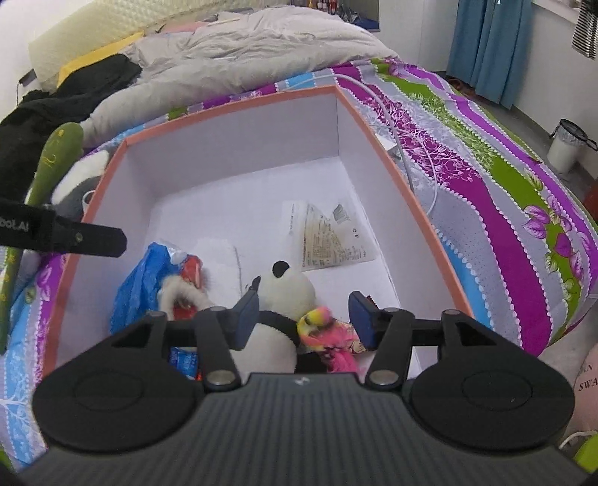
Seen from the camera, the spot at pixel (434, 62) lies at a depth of 169 cm.
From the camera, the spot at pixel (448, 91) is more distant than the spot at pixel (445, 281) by 38 cm.
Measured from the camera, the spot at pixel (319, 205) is 35 cm away.
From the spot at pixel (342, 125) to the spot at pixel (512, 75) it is 195 cm.
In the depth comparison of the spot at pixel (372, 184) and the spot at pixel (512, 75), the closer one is the spot at pixel (372, 184).
